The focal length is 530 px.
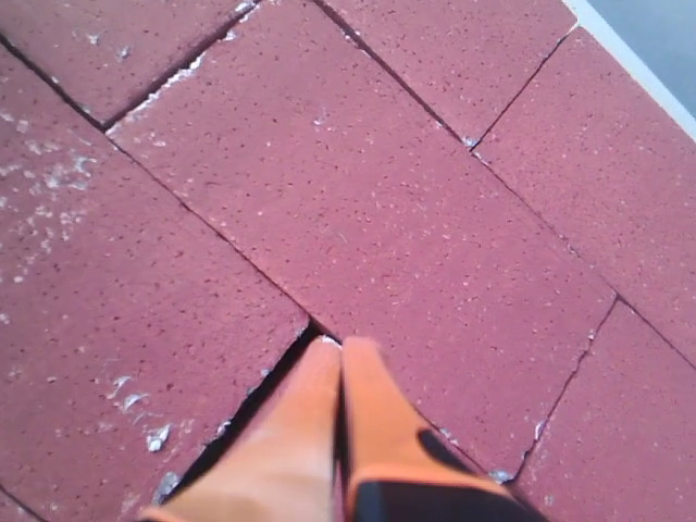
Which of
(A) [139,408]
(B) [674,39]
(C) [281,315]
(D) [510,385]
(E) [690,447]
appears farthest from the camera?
(B) [674,39]

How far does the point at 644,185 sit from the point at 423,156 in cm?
13.8

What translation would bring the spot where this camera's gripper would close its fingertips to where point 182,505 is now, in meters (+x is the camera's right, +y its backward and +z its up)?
(-0.018, 0.060, 0.002)

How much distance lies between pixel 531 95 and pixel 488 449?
18.7 cm

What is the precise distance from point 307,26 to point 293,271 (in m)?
0.122

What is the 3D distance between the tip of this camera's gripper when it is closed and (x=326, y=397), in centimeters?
3.1

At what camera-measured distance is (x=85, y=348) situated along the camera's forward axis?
0.210 metres

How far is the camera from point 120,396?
21.0 centimetres

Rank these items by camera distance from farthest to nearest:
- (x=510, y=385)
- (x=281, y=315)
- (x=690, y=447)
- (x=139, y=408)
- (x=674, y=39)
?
(x=674, y=39) > (x=690, y=447) > (x=510, y=385) > (x=281, y=315) > (x=139, y=408)

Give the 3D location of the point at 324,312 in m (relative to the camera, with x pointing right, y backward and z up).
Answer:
(-0.010, -0.239, -0.033)

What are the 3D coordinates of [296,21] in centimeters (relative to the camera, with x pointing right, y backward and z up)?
(-2.4, -26.4, 10.6)

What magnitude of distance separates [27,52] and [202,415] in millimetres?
166

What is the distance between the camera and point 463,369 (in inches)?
9.97

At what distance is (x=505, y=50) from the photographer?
11.76 inches

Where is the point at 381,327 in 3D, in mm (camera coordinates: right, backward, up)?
(16, -245, -41)

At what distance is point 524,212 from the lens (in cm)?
28.1

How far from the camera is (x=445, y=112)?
27.9 cm

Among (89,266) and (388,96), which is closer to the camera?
(89,266)

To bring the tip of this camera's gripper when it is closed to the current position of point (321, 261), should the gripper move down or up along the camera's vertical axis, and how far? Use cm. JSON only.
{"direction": "up", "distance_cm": 2.1}

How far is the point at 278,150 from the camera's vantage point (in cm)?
24.8

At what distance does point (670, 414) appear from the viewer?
0.934 ft

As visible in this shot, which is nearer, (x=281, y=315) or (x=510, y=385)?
(x=281, y=315)

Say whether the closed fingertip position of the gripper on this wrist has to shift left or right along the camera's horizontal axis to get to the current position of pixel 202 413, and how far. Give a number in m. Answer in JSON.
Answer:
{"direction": "left", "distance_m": 0.057}

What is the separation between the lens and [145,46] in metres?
0.239

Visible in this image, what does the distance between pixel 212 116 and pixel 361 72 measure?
0.257 ft

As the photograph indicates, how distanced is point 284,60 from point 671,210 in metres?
0.235

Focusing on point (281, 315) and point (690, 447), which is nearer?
point (281, 315)
